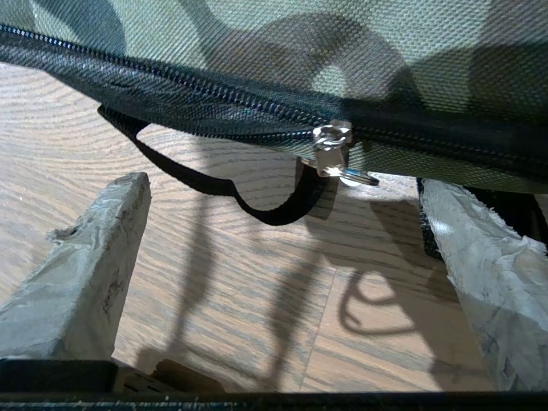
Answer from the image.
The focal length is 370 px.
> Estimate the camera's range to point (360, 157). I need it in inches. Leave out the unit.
5
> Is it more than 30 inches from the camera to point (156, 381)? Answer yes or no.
No.
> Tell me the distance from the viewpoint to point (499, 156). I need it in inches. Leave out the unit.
4
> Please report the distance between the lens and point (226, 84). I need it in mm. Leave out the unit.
115
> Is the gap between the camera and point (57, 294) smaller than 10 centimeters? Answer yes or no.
Yes.
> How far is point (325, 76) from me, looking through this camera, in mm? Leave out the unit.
110
